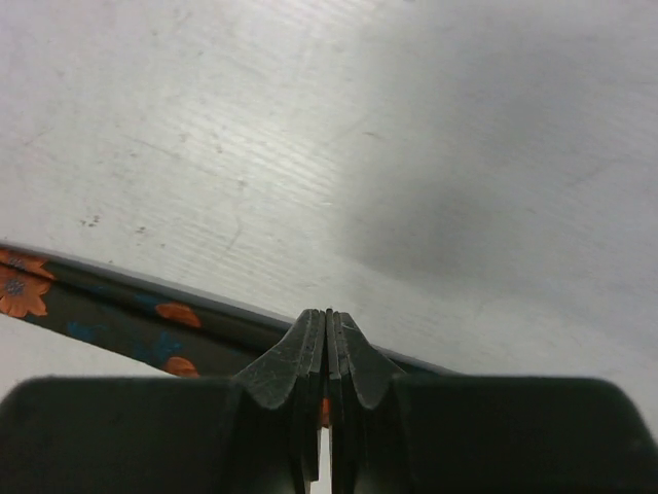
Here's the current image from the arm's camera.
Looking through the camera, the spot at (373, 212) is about 6.6 in away.
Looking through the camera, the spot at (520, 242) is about 6.4 in away.
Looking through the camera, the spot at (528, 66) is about 5.3 in away.
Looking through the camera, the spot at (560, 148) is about 5.7 in away.
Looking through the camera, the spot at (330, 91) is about 5.9 in away.
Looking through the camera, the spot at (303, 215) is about 6.9 in away.
